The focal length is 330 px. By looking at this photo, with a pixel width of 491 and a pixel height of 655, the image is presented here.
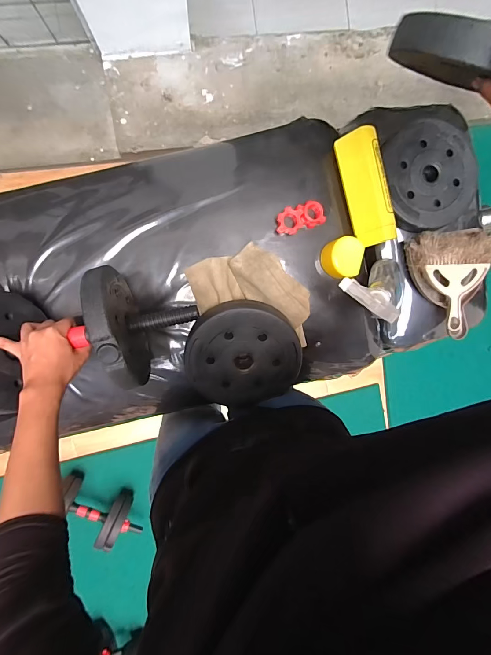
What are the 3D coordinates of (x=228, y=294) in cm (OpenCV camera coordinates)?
(-2.8, -5.3, 53.5)

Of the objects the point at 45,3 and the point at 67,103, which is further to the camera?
the point at 45,3

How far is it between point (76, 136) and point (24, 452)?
3.567ft

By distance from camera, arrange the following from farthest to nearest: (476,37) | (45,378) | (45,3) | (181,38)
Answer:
(45,3) > (181,38) > (45,378) > (476,37)

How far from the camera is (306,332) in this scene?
58.5 cm

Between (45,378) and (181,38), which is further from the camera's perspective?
(181,38)

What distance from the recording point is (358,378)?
4.298 feet

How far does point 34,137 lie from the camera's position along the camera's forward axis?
1058 millimetres

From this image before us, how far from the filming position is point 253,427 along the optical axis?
1.422ft

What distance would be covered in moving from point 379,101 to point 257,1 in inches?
25.46

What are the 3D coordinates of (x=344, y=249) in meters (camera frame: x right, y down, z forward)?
(0.157, -0.124, 0.527)

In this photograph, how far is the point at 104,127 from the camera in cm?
108.2

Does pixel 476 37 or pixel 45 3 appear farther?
pixel 45 3

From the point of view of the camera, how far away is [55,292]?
0.552m

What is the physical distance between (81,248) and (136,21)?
82.2 centimetres

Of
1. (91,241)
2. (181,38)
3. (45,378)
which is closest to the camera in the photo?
(45,378)

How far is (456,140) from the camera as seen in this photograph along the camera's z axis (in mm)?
573

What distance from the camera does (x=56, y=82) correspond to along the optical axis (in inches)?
40.75

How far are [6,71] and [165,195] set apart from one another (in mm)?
953

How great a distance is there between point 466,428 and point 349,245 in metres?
0.374

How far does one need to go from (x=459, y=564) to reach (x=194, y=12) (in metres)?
1.822

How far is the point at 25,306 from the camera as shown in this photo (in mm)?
508

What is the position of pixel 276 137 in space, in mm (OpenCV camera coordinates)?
(52, -313, 547)
